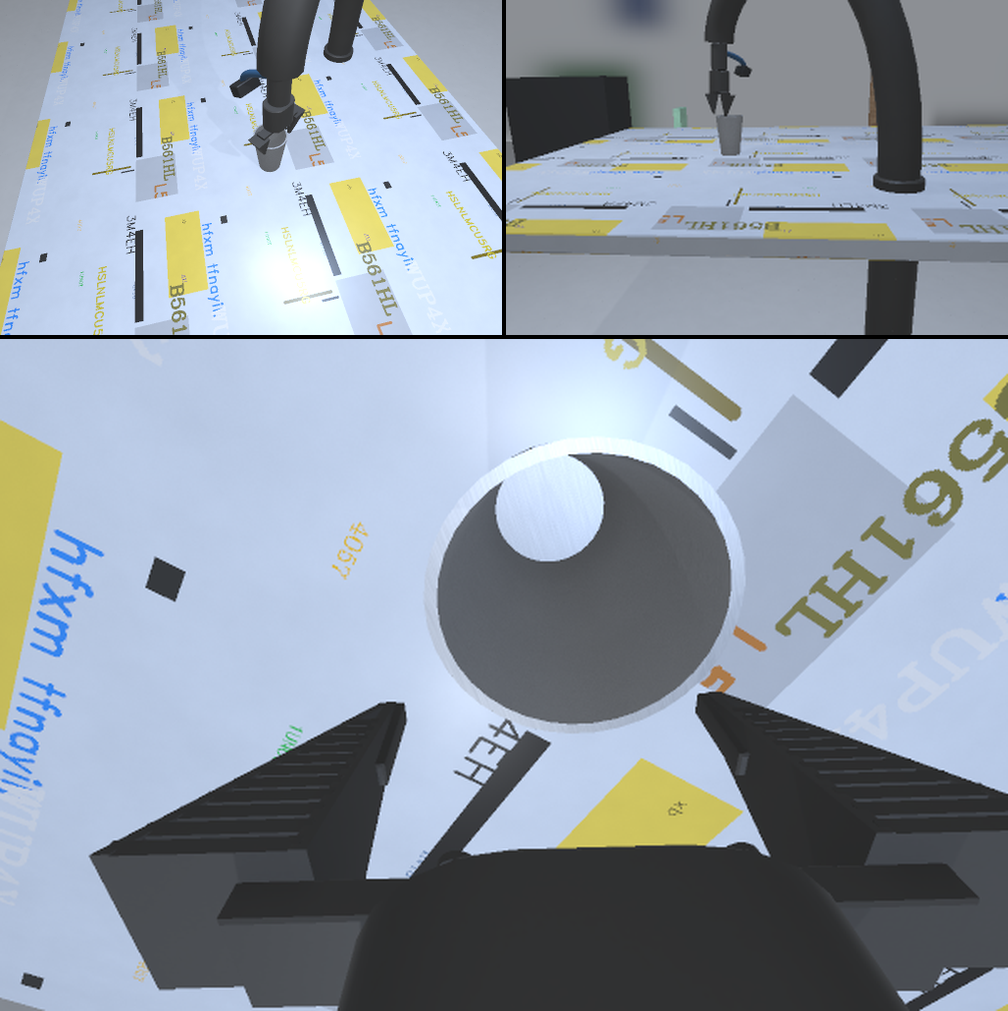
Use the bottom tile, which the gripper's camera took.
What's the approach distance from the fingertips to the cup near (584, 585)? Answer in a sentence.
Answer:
The approach depth from the fingertips to the cup near (584, 585) is about 2.9 in.
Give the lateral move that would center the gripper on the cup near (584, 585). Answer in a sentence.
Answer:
Measured left/right from the fingertips, the cup near (584, 585) sits 0.8 in right.
